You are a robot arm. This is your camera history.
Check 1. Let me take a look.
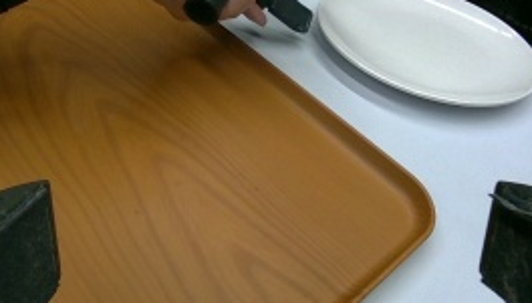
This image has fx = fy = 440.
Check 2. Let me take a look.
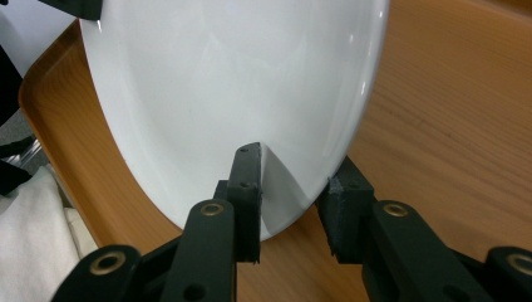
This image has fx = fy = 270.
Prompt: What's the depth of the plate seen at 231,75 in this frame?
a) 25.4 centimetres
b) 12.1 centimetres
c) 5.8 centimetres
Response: b) 12.1 centimetres

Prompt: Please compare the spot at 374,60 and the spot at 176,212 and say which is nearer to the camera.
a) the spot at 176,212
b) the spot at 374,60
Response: b) the spot at 374,60

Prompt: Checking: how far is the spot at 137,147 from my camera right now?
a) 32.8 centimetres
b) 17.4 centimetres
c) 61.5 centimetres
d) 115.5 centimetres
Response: b) 17.4 centimetres

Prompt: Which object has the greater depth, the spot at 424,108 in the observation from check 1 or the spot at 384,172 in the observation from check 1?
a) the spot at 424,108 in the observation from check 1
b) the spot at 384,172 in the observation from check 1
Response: a) the spot at 424,108 in the observation from check 1

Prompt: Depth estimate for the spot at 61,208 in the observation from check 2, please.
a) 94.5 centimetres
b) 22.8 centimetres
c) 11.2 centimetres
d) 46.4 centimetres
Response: b) 22.8 centimetres

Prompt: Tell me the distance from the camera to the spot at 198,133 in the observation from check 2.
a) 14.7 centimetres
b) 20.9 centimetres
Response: a) 14.7 centimetres

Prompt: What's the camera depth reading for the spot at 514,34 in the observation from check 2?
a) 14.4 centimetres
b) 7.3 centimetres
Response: a) 14.4 centimetres

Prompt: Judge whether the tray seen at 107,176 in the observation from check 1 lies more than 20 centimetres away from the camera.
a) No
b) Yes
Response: b) Yes

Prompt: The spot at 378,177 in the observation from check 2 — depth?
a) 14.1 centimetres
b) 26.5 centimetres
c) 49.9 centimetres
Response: a) 14.1 centimetres

